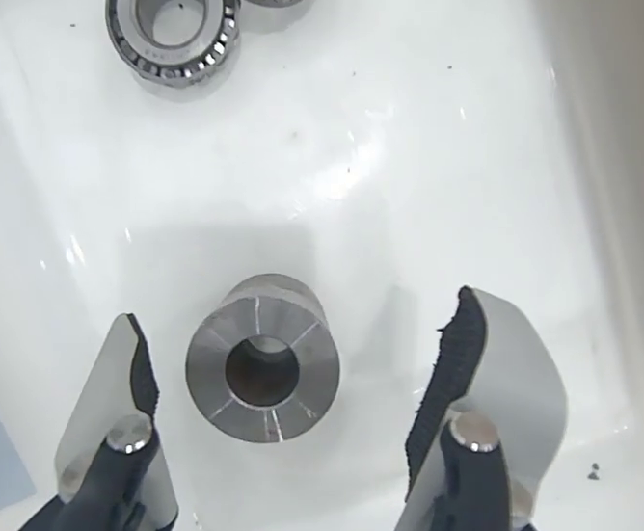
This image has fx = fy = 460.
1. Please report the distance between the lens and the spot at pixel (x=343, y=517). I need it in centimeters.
16.8 cm
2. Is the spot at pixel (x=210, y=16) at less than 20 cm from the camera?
Yes
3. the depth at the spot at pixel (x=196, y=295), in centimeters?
15.5 cm
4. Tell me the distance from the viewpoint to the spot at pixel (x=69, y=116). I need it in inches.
5.8 in
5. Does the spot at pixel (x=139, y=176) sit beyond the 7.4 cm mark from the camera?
Yes
